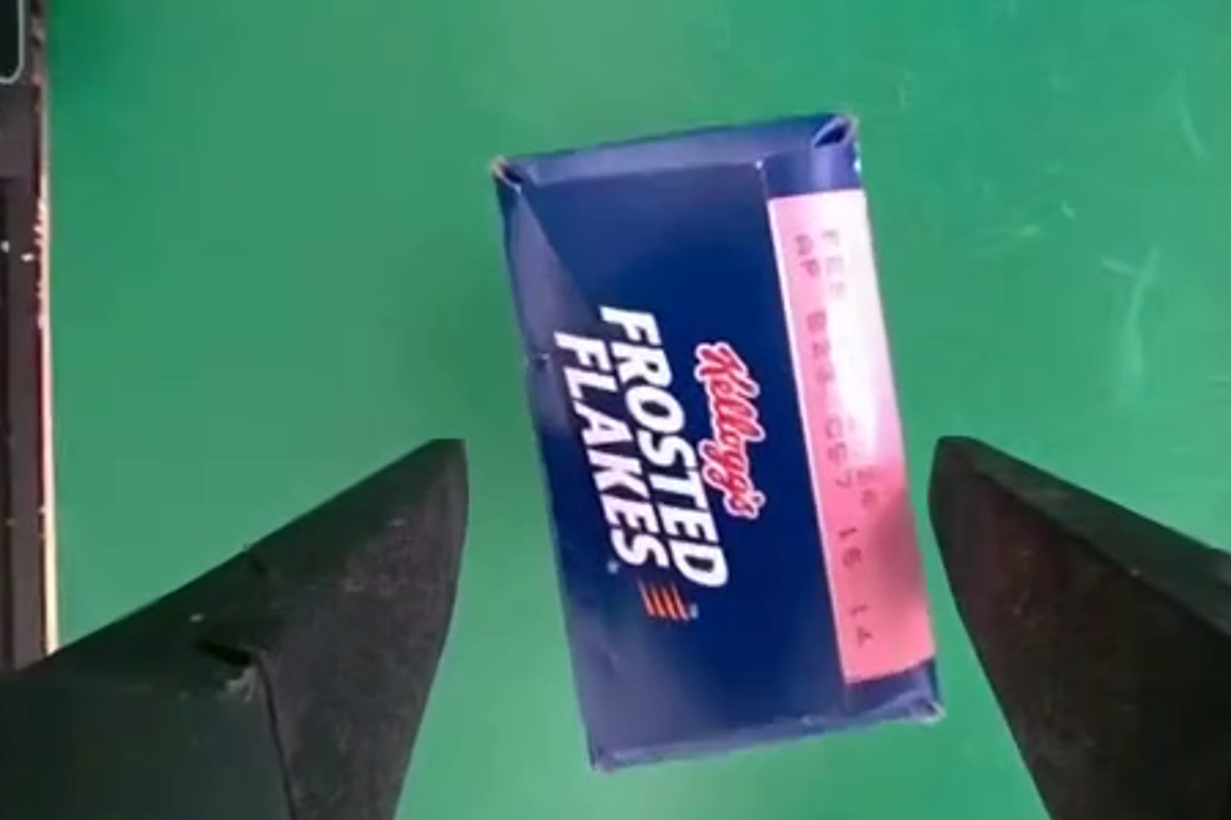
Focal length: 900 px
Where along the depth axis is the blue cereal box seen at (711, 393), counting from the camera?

Approximately 92 mm

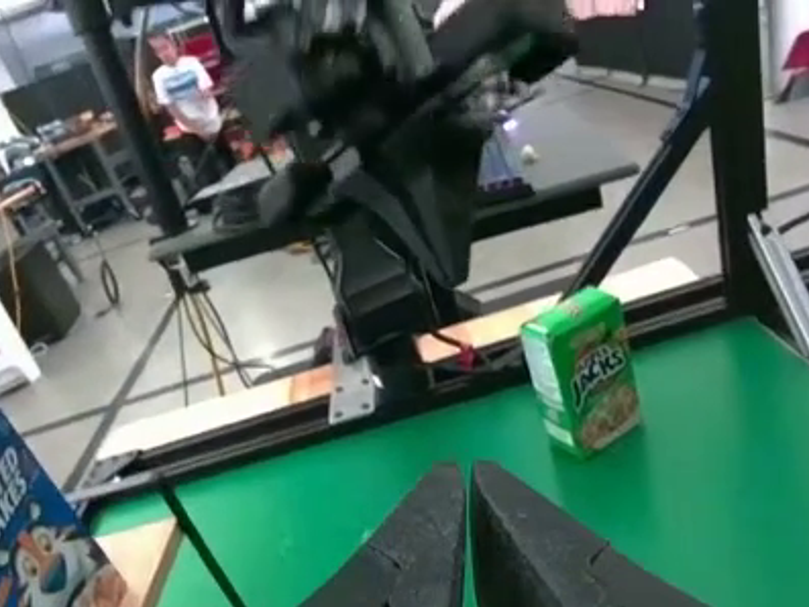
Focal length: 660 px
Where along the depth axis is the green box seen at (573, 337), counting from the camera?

Approximately 521 mm

